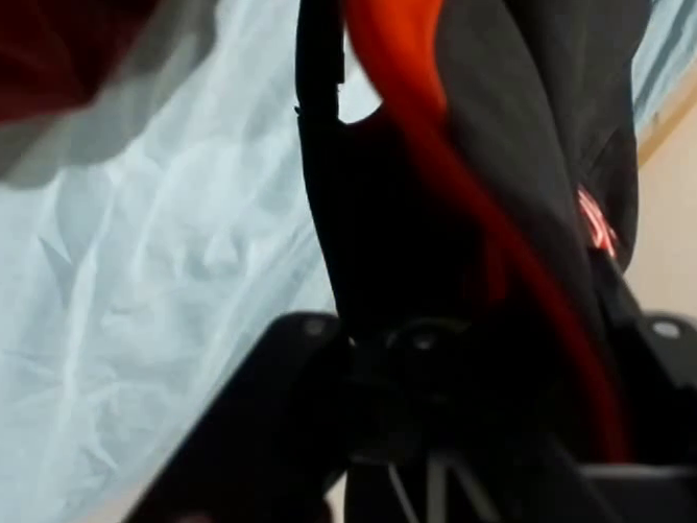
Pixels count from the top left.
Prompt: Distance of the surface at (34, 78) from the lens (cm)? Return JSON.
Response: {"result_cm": 20.8}

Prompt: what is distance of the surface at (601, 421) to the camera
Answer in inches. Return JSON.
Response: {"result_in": 3.7}

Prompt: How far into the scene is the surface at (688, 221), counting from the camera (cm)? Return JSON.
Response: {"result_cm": 161.8}

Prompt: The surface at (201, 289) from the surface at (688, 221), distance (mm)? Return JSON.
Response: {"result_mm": 1334}

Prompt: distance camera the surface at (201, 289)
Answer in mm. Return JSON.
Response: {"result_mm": 601}

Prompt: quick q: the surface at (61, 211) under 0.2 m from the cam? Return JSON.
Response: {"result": false}

